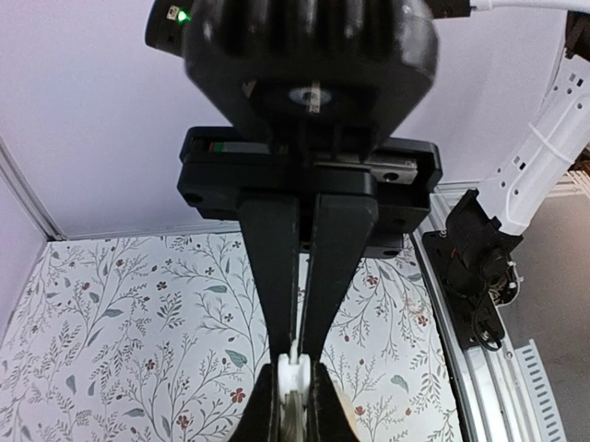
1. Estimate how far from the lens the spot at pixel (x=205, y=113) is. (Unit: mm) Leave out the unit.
432
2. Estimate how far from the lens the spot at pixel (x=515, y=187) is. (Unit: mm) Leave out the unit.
259
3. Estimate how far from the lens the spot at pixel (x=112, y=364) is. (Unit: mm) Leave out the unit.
351
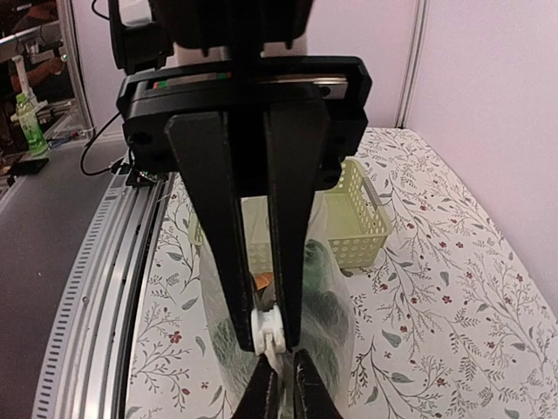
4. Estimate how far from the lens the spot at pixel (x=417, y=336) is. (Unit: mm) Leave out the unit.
366
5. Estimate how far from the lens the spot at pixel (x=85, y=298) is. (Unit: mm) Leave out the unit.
386
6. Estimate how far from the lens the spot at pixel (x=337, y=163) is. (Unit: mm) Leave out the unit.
141
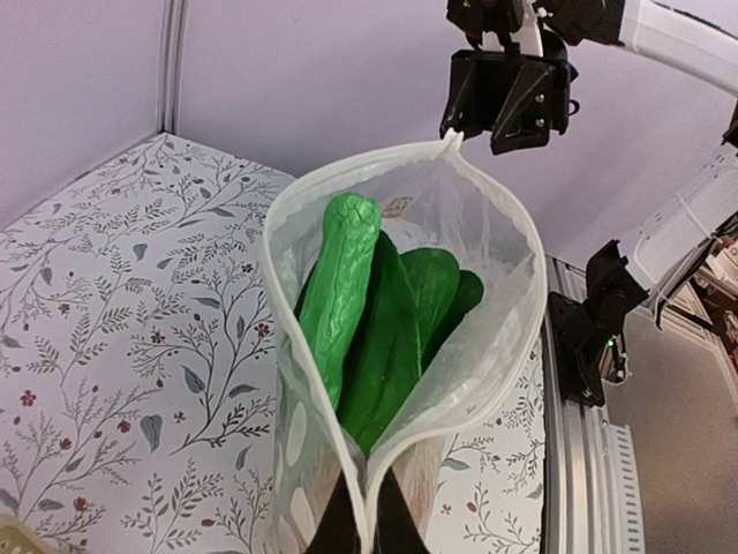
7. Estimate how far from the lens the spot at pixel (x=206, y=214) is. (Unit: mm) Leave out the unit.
493
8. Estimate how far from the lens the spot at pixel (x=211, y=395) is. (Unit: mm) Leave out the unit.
315
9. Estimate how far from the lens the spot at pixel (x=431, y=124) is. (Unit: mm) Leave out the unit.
580
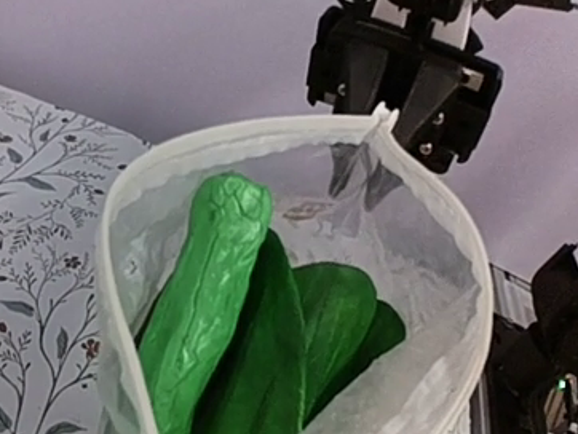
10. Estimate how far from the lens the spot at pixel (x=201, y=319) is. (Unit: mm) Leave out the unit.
180
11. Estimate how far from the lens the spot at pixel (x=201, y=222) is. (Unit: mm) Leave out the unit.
187
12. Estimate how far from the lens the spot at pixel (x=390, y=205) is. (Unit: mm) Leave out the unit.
213
